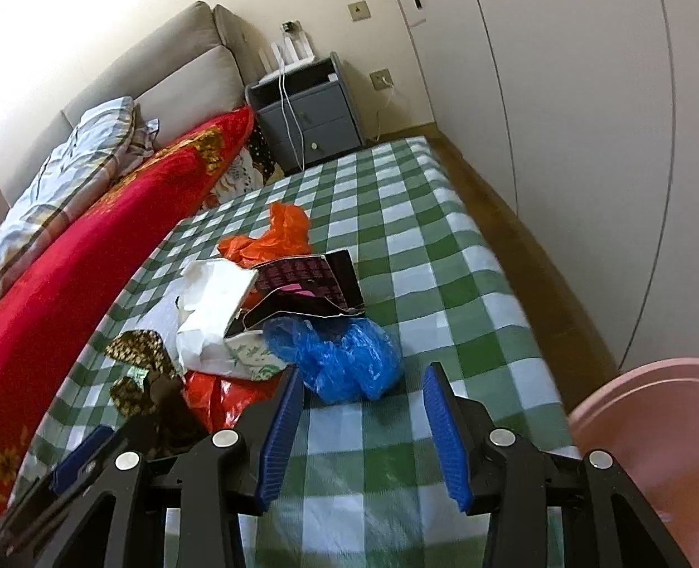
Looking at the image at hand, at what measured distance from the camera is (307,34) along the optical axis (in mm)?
1172

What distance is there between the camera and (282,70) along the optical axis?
1.191 meters

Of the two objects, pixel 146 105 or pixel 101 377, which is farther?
pixel 146 105

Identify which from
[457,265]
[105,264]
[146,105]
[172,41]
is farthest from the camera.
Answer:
[146,105]

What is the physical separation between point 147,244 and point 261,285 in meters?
0.410

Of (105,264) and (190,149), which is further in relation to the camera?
(190,149)

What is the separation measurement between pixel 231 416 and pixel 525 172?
643mm

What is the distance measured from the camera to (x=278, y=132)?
43.98 inches

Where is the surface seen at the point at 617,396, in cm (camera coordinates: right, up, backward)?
(17.6, -7.3, -16.5)

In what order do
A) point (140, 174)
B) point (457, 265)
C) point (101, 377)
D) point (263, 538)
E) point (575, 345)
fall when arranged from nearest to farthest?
1. point (263, 538)
2. point (457, 265)
3. point (101, 377)
4. point (575, 345)
5. point (140, 174)

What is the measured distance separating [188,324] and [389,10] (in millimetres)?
1513

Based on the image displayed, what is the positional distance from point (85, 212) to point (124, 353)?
783 millimetres

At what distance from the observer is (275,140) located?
44.47 inches

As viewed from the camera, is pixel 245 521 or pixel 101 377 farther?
pixel 101 377

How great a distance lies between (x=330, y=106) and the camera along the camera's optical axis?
107.5 centimetres

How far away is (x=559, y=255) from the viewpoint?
1.719 feet

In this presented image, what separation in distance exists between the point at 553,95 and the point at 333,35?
1194 millimetres

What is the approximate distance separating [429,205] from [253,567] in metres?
0.335

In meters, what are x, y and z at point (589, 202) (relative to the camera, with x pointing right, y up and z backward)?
(0.322, 0.113, -0.370)

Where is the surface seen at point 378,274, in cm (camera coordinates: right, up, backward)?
(2.3, 0.8, -28.0)

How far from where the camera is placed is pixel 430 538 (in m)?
0.120

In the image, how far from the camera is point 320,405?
200mm

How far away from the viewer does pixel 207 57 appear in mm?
1013
